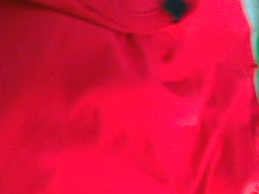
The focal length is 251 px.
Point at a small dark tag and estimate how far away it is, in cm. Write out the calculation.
Position in the image: (174, 6)
Opposite edges: (166, 1), (184, 15)
Size in pixels = sqrt((184 - 166)^2 + (15 - 1)^2) = 23 px
Actual size ≈ 1.7 cm
Depth = focal length * actual size / size in pixels = 251 * 1.7 / 23 = 18.6 cm
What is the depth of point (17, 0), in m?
0.12
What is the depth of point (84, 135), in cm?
14.3
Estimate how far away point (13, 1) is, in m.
0.11
